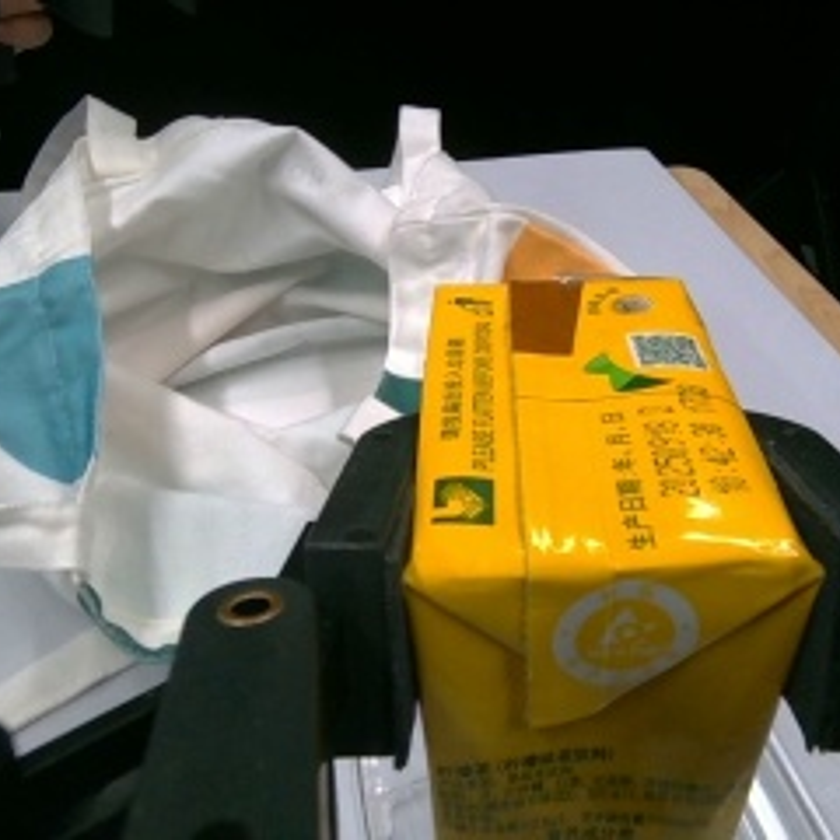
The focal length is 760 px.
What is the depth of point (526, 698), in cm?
7.6
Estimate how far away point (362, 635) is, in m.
0.071
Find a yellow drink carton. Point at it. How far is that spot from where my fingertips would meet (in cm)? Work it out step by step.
Where the fingertips would meet: at (576, 464), depth ≈ 11.2 cm
Yellow drink carton: at (614, 575), depth ≈ 6.9 cm
Ahead = object depth - fingertip depth = 6.9 - 11.2 = -4.3 cm
Right of the fingertips ≈ 0.0 cm
Down from the fingertips ≈ 0.8 cm
Total distance = √(ahead² + right² + down²) = √((-4.3)² + 0.0² + 0.8²) = 4.4 cm
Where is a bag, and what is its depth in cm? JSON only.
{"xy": [166, 355], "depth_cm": 39.4}
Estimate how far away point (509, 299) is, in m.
0.106
